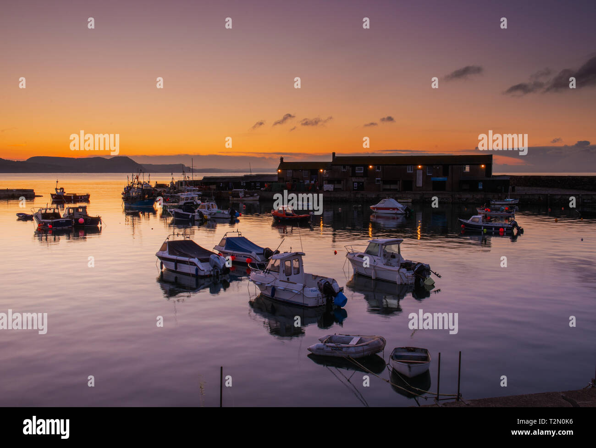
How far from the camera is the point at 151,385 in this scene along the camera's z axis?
15.8m

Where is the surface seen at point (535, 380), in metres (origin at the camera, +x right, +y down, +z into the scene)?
(8.37, 5.49, 16.17)

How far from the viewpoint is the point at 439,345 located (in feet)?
63.7

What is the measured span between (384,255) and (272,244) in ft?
57.4

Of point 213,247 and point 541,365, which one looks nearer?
point 541,365

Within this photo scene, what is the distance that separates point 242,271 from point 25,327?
53.3 feet

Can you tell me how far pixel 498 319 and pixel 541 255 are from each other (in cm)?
2137

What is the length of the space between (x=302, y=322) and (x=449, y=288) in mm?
11253

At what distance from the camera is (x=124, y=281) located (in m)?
31.3

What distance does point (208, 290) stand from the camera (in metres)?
29.6

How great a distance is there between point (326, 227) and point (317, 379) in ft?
154

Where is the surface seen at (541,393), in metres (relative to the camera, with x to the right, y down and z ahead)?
(7.33, 5.08, 13.83)

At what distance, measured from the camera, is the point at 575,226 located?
61375mm

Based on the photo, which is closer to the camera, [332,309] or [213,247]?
[332,309]

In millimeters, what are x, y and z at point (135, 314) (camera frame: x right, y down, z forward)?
(-8508, 4703, 23984)

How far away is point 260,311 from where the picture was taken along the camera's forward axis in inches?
974

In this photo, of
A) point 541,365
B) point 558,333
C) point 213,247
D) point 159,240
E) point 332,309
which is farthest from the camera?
point 159,240

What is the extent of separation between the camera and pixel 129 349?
19.1 meters

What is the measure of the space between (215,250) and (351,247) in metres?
12.9

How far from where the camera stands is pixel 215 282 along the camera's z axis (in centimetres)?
3161

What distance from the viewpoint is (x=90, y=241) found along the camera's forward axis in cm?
4988

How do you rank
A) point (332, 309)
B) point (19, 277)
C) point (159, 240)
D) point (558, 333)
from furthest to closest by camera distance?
1. point (159, 240)
2. point (19, 277)
3. point (332, 309)
4. point (558, 333)

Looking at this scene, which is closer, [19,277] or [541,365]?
[541,365]
